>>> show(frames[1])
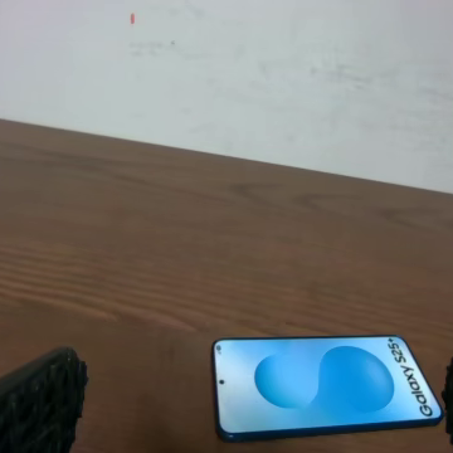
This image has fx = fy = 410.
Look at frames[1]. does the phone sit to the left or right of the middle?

right

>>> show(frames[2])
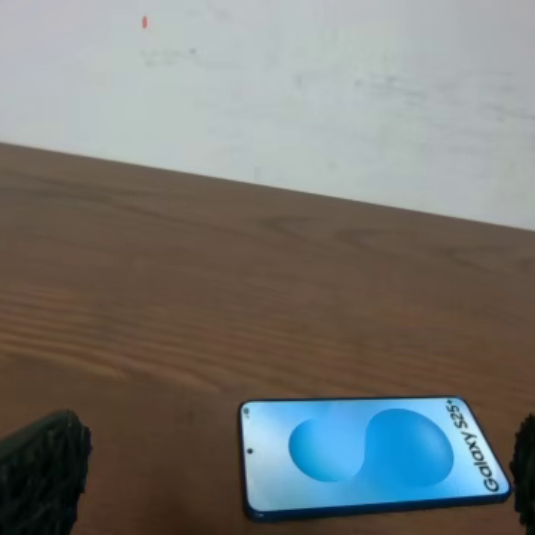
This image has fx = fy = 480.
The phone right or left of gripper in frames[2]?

right

